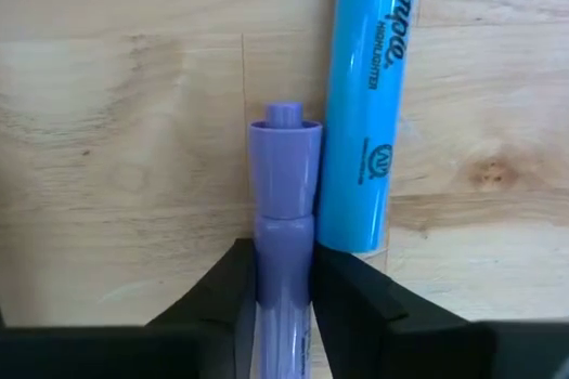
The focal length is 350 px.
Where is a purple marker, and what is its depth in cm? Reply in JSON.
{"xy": [284, 136], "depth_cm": 7.9}
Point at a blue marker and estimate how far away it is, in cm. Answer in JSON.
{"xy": [374, 12], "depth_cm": 7.2}
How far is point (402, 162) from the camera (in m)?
0.093
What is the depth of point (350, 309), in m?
0.071
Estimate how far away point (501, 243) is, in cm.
10.1
